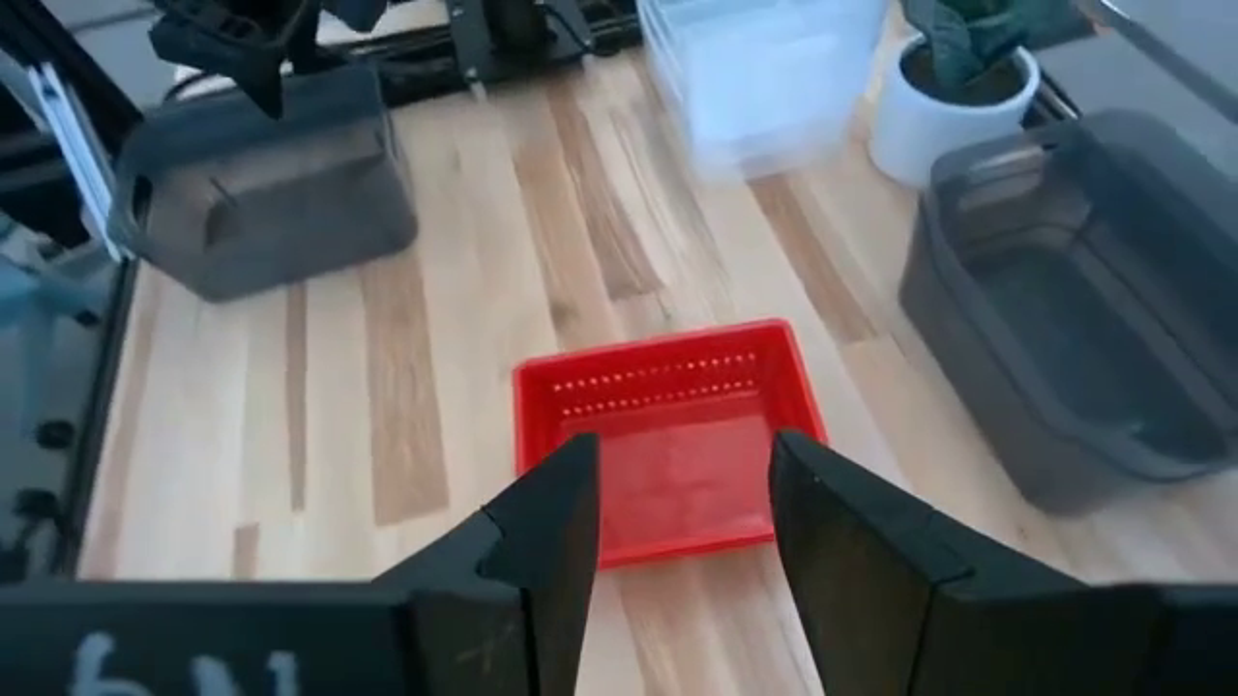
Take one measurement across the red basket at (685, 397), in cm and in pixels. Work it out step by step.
Real span ≈ 11.7 cm
Opposite edges: (652, 339), (688, 554)
Span in the image = √((688 - 652)² + (554 - 339)²) = 218 px
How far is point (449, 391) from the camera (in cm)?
43.2
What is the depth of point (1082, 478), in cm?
30.5
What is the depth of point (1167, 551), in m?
0.333
